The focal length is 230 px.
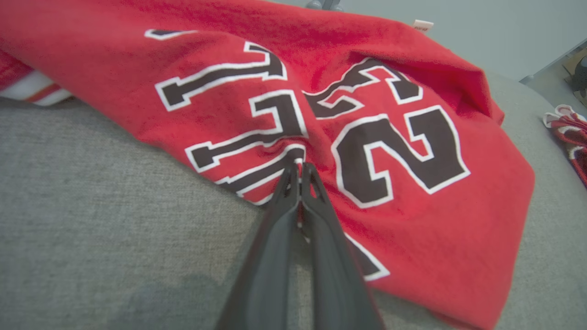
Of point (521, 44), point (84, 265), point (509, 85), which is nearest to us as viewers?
point (84, 265)

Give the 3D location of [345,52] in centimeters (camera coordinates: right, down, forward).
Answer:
(3.4, -6.8, 14.3)

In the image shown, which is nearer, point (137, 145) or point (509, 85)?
point (137, 145)

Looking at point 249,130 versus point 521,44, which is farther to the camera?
point 521,44

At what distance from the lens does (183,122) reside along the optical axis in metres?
0.11

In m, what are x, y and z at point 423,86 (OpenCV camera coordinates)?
(0.085, -0.046, 0.143)

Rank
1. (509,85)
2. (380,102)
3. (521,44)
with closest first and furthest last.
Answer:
1. (380,102)
2. (509,85)
3. (521,44)

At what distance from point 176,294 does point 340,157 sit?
0.304 feet

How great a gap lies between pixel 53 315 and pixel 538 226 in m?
0.32

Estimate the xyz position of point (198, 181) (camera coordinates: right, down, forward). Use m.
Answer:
(-0.046, 0.011, 0.109)

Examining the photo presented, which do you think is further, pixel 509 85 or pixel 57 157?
pixel 509 85

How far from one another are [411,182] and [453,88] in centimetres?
8.6

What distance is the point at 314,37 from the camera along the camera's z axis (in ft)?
0.46

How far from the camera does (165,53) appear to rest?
0.10m

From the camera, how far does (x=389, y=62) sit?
0.473 ft

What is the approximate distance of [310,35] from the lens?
0.14 m

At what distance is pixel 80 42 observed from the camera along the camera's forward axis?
92mm

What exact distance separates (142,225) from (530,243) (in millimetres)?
268

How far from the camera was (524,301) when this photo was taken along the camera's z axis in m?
0.14

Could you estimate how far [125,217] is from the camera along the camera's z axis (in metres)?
0.09

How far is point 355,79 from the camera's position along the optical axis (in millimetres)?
131

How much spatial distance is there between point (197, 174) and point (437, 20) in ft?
2.40

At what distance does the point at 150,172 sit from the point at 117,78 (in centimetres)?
4.6
